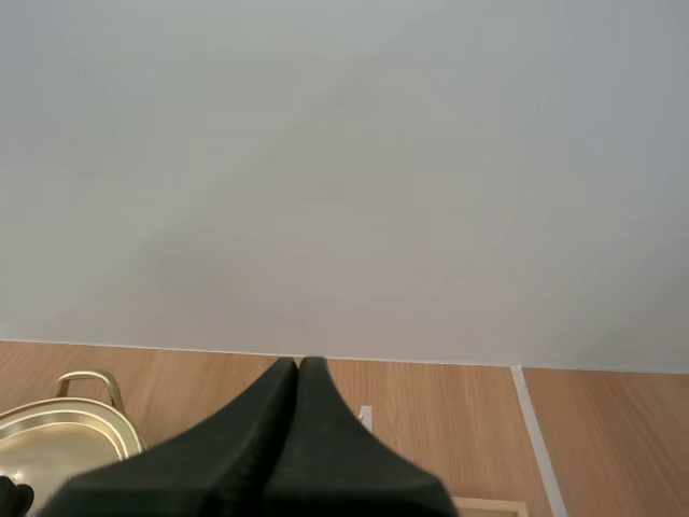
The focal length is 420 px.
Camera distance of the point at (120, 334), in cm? Around 48.2 cm.
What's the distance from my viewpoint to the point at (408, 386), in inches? Roughly 17.6 in.
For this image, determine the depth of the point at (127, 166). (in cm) 33.8 cm, roughly.
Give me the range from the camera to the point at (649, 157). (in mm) 304 mm, roughly.
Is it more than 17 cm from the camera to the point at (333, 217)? yes
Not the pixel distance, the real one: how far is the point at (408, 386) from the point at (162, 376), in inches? roughly 10.7 in
